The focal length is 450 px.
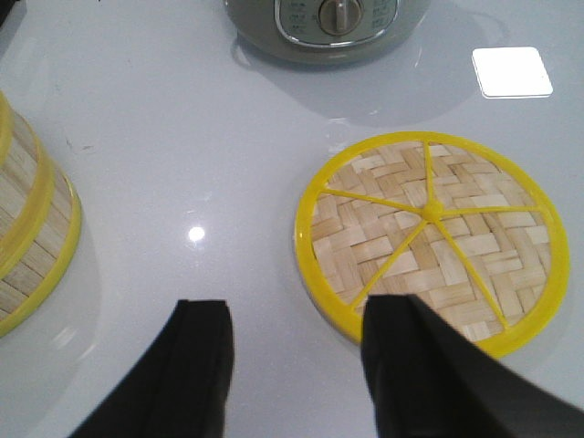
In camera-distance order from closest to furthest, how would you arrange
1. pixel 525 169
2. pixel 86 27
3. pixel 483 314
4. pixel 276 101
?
pixel 483 314 < pixel 525 169 < pixel 276 101 < pixel 86 27

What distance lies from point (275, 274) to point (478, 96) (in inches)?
11.61

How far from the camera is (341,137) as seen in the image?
46.3 centimetres

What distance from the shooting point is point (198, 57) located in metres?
0.538

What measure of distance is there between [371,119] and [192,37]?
0.825ft

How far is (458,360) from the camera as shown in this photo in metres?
0.081

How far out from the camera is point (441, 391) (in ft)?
0.261

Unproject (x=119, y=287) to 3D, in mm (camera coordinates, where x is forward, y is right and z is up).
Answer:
(384, -144, -68)

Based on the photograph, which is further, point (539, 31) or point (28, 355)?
point (539, 31)

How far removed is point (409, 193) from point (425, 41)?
25.0 centimetres

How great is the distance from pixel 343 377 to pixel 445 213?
15.0 cm

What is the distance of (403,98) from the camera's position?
488 millimetres

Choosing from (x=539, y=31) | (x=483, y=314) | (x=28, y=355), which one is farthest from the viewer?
(x=539, y=31)

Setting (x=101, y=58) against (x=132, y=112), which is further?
(x=101, y=58)

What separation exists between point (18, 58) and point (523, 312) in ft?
1.990

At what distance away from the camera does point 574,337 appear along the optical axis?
1.135 feet

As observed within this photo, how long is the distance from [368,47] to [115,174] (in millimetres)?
291

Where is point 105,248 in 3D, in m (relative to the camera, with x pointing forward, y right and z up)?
(0.405, -0.165, -0.036)

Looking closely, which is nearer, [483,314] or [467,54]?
[483,314]

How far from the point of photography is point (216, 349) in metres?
0.090

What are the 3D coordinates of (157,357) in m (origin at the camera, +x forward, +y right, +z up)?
(0.089, -0.026, -0.029)

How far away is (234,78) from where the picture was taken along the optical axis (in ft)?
1.696

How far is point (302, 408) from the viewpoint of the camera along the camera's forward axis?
327mm
